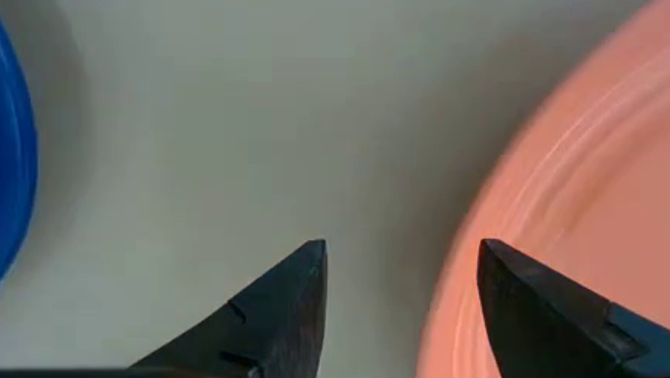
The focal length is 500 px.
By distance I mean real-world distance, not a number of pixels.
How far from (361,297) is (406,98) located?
69 mm

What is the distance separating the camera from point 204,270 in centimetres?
16.8

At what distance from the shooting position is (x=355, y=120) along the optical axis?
0.150 meters

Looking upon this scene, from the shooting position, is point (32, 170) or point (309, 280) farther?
point (32, 170)

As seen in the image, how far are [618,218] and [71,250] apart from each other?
0.174 metres

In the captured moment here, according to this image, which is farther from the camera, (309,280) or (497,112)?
(497,112)

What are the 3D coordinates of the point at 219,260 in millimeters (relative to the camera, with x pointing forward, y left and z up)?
(167, 38, -24)

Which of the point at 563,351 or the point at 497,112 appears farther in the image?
the point at 497,112

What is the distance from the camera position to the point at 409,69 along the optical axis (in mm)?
143

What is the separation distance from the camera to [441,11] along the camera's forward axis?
13.7 cm

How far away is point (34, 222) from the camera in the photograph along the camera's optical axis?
0.533ft

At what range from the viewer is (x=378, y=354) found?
0.177m

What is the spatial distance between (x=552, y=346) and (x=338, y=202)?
9.5 centimetres

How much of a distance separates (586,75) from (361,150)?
67 millimetres

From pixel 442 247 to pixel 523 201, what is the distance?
3.3 cm

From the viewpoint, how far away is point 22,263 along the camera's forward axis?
0.545ft

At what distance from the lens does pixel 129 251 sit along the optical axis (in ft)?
0.550

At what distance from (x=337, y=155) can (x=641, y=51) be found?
0.296 feet

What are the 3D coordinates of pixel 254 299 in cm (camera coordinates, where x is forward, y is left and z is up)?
(7.7, 1.2, -1.7)

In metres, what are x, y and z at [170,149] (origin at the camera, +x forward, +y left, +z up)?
(0.155, 0.050, 0.012)

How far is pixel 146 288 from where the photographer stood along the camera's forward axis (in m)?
0.171
